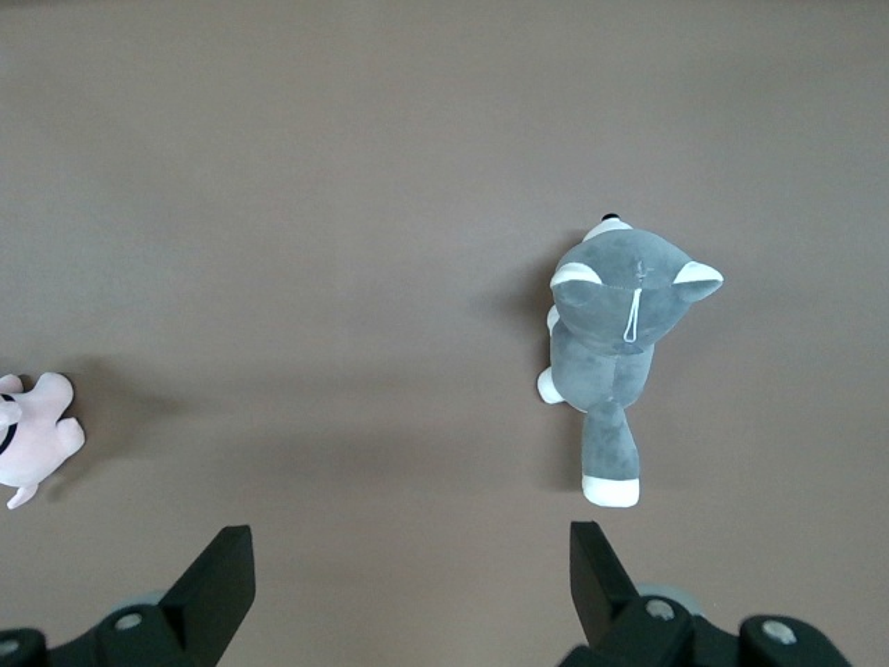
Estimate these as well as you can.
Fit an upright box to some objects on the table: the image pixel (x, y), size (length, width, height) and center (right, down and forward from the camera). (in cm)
1. gray plush toy: [617, 292], [25.9, 12.7, 16.0], [14.3, 2.4, 52.0] cm

